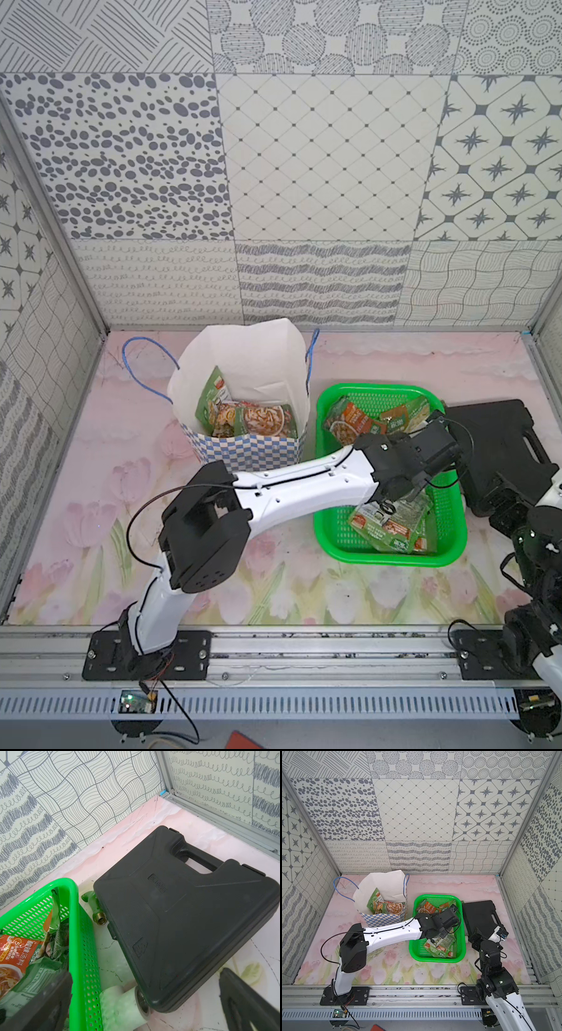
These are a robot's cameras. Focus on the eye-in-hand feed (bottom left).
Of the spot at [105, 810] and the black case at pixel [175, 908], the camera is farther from the spot at [105, 810].
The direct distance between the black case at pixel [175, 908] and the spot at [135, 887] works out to 8 cm.
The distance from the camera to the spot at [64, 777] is 46 cm.
